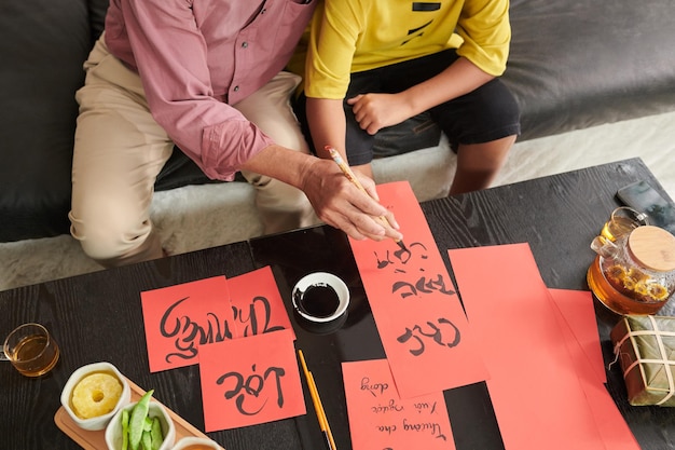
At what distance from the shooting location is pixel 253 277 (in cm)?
97

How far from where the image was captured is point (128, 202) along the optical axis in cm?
128

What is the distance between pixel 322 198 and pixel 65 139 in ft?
2.48

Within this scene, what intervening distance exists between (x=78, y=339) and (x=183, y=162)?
0.67 meters

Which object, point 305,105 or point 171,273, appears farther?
point 305,105

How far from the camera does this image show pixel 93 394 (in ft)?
2.54

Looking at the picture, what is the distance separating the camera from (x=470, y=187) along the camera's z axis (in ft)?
5.30

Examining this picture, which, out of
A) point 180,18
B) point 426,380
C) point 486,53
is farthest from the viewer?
point 486,53

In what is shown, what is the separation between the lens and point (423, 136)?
1.58 m

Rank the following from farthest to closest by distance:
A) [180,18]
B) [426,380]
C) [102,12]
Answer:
1. [102,12]
2. [180,18]
3. [426,380]

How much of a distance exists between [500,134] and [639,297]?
643 mm

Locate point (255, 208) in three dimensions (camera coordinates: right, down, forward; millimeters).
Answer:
(-262, -51, 1704)

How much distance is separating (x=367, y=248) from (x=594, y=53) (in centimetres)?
109

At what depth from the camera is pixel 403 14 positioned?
1.25m

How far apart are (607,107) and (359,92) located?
0.79 metres

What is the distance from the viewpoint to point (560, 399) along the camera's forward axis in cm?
88

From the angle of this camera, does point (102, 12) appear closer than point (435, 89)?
No

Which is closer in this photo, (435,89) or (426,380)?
(426,380)

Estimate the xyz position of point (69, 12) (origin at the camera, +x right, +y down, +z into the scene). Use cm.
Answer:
(-78, -62, 156)

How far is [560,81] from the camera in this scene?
5.20ft

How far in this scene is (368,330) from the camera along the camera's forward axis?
92 centimetres

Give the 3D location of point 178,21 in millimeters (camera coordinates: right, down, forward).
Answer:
(-314, -402, 1059)

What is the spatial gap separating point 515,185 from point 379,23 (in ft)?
1.61
